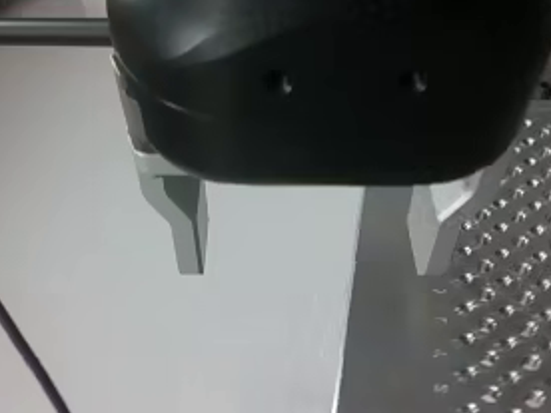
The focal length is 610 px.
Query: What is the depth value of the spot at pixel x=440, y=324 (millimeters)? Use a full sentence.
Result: The spot at pixel x=440, y=324 appears at a camera distance of 326 mm.
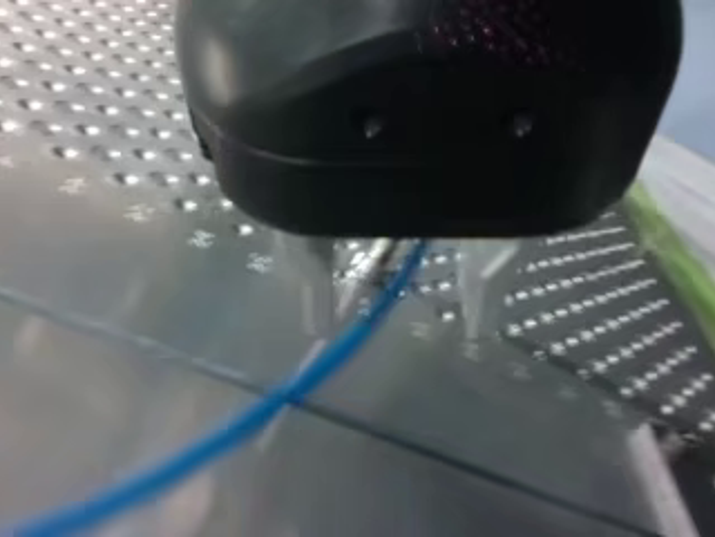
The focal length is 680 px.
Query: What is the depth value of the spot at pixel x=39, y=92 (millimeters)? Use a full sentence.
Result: The spot at pixel x=39, y=92 appears at a camera distance of 239 mm.
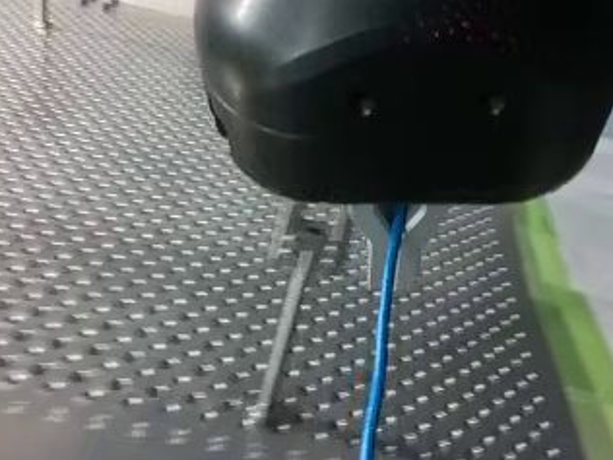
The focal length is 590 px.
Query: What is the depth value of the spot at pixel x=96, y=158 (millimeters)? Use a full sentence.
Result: The spot at pixel x=96, y=158 appears at a camera distance of 504 mm.
